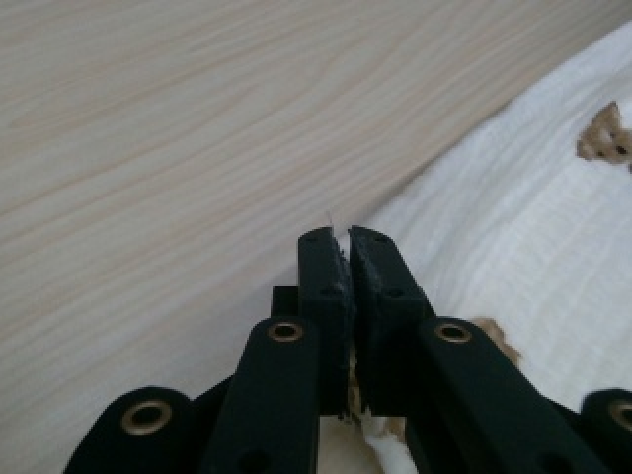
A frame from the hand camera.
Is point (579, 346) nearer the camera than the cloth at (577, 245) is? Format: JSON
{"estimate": true}
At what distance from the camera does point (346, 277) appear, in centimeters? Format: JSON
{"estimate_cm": 9.4}
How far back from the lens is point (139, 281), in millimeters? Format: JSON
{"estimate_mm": 160}
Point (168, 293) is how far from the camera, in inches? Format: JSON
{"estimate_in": 6.2}
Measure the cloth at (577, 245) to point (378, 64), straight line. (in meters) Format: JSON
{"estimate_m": 0.141}
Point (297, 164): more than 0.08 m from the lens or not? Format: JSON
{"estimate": true}
